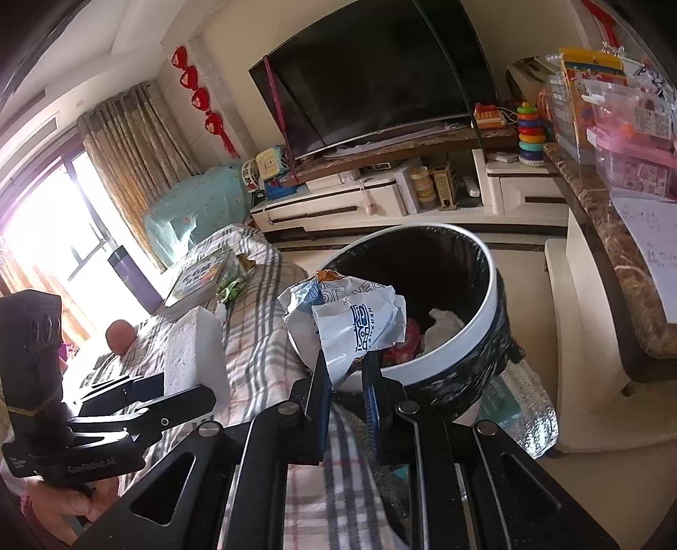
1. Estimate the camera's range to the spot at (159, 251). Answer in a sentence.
The camera is separated from the spot at (159, 251) by 1.92 m.
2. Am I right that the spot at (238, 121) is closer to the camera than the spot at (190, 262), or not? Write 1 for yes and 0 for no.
0
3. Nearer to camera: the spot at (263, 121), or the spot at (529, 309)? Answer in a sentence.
When the spot at (263, 121) and the spot at (529, 309) are compared by distance to the camera, the closer is the spot at (529, 309).
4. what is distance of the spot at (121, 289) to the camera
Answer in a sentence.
In this image, the depth of the spot at (121, 289) is roughly 2.73 m.
